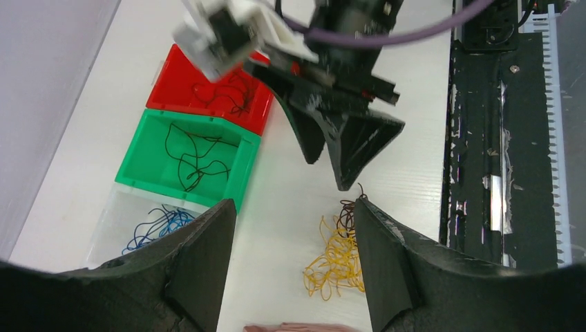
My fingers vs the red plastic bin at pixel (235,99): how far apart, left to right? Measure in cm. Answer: About 10.3cm left, I think.
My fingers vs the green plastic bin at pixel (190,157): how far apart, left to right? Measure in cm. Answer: About 17.6cm left, I think.
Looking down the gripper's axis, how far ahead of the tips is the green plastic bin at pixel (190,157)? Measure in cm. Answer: About 25.0cm, forward only.
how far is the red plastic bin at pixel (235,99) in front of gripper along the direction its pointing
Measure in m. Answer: About 0.334m.
